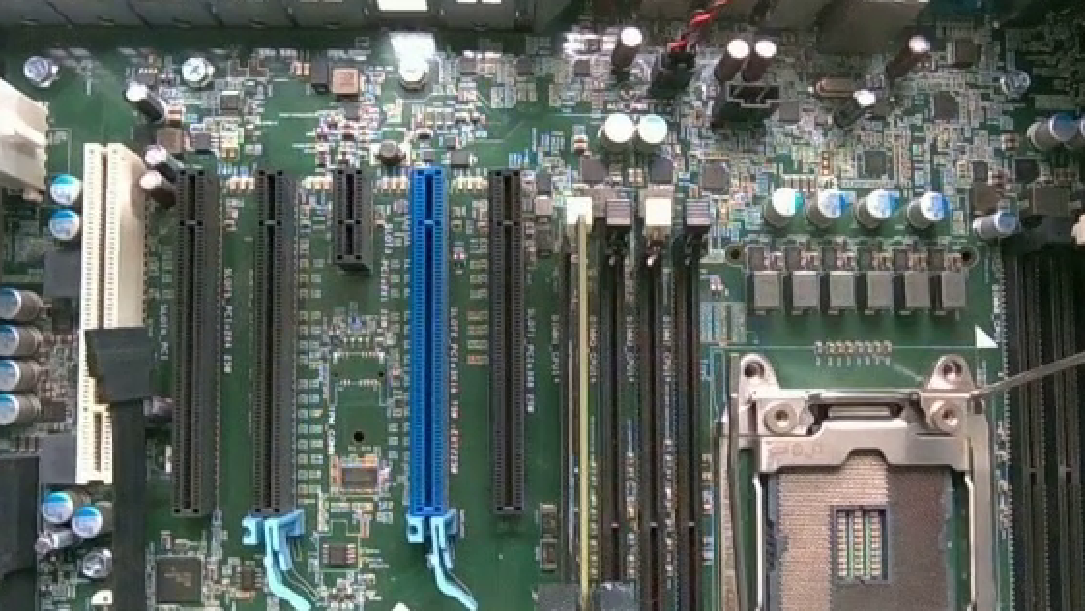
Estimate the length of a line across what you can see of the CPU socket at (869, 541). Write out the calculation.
Physical span ~ 7.6 cm
Endpoints: (724, 541), (993, 541)
Span in pixels = 993 - 724 = 269 px
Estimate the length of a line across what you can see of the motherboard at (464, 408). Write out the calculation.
Physical span ~ 26.7 cm
Endpoints: (0, 429), (978, 385)
Span in pixels = sqrt((978 - 0)**2 + (429 - 385)**2) = 979 px
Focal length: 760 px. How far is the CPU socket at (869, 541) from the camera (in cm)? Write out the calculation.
Depth = focal length * physical span / span in pixels = 760 * 7.6 / 269 = 21.5 cm
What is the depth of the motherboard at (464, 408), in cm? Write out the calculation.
Depth = focal length * physical span / span in pixels = 760 * 26.7 / 979 = 20.7 cm
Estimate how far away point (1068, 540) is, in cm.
21.1
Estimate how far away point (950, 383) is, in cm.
21.3
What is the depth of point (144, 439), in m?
0.193
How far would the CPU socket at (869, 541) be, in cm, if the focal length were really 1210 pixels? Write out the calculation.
Depth = focal length * physical span / span in pixels = 1210 * 7.6 / 269 = 34.2 cm
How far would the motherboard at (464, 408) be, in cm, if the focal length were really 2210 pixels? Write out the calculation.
Depth = focal length * physical span / span in pixels = 2210 * 26.7 / 979 = 60.3 cm
